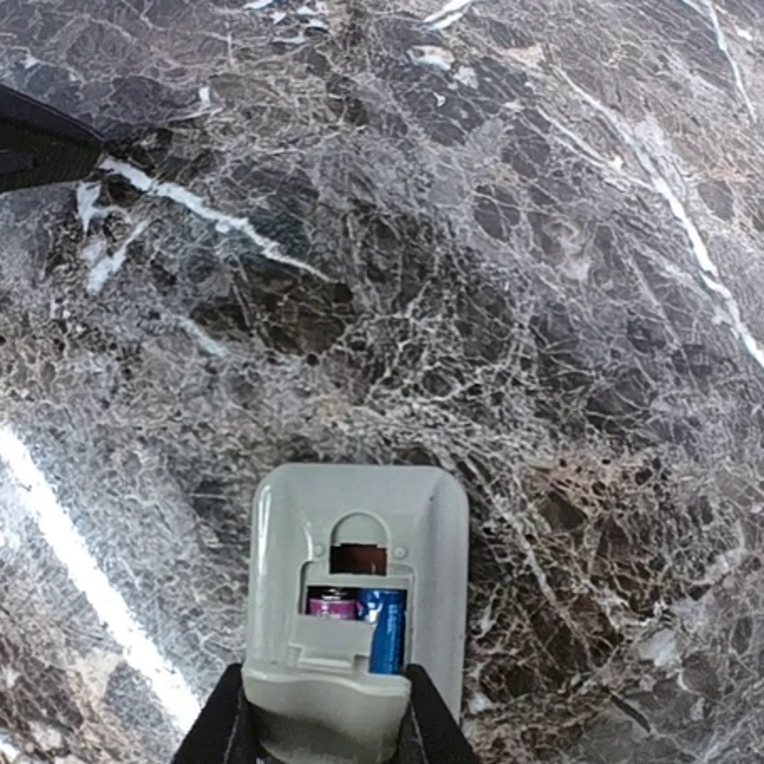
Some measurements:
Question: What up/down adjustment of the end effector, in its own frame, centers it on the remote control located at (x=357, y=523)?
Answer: 1.2 cm up

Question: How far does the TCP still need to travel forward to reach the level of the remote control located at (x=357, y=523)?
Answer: 3.5 cm

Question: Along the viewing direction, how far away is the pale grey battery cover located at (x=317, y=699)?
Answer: 8.3 cm

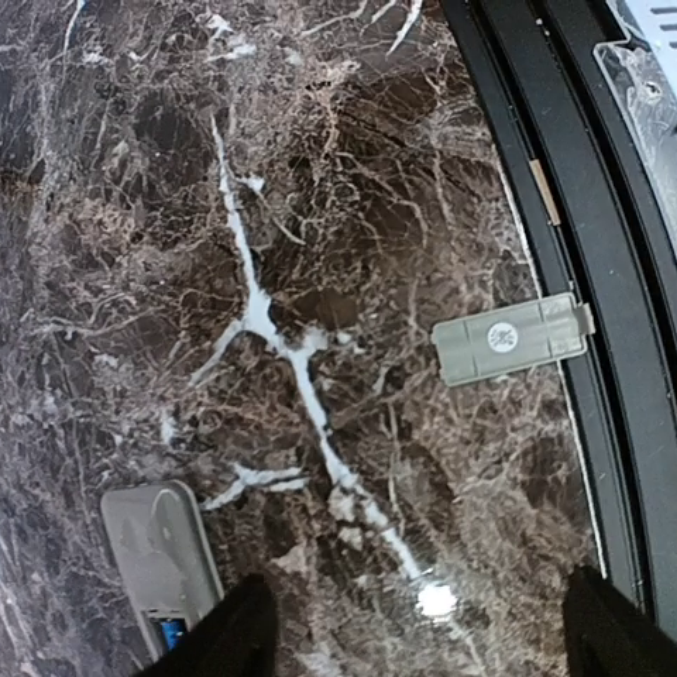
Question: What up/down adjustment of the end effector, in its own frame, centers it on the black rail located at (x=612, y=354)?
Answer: 1.1 cm up

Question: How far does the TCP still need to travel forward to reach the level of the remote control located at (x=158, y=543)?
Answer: 5.7 cm

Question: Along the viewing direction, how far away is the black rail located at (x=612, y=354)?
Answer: 17.6 cm

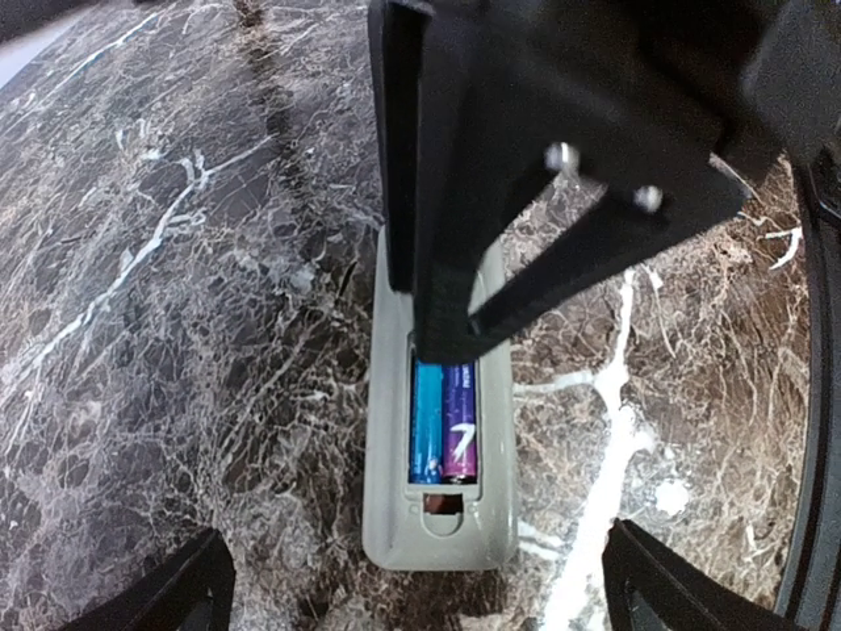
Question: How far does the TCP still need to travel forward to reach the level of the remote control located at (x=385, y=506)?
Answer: 3.1 cm

